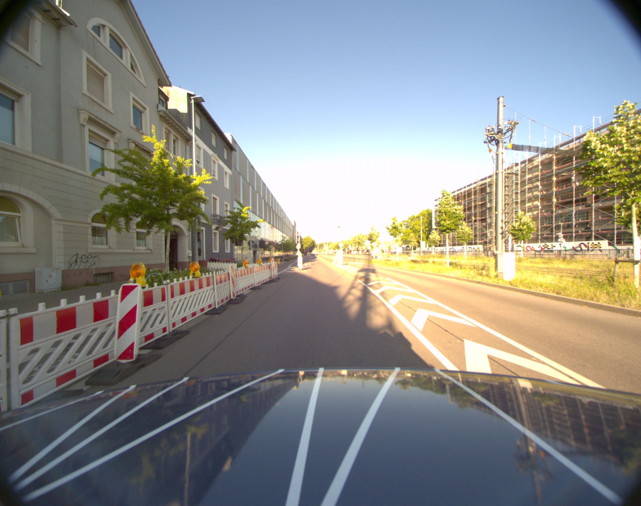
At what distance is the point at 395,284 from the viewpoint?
11061 millimetres

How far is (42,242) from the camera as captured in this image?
8714 mm

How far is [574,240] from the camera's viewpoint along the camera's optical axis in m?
39.4

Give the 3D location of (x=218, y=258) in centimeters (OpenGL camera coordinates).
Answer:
(-1119, -28, -2433)

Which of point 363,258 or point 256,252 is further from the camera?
point 256,252

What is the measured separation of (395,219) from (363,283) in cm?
1700

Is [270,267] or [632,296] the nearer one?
[632,296]

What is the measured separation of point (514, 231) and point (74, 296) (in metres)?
38.0

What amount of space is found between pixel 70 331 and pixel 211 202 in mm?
22831

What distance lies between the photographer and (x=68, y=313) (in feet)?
8.52

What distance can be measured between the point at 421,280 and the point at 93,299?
14375 millimetres

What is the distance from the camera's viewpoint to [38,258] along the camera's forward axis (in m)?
8.60

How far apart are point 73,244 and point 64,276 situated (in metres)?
1.41

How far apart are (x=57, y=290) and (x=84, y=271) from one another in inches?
57.3

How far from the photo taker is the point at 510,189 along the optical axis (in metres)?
49.4

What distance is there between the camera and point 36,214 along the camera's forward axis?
338 inches

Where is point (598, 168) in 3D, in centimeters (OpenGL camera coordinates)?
(870, 274, -708)

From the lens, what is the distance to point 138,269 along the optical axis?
1323cm

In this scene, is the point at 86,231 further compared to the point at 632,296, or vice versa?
the point at 86,231

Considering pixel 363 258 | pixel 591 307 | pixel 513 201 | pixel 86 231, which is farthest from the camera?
pixel 513 201

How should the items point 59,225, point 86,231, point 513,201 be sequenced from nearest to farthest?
point 59,225 → point 86,231 → point 513,201

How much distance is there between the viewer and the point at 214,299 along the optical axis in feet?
20.1

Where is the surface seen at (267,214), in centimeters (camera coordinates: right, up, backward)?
(-1251, 947, -5151)
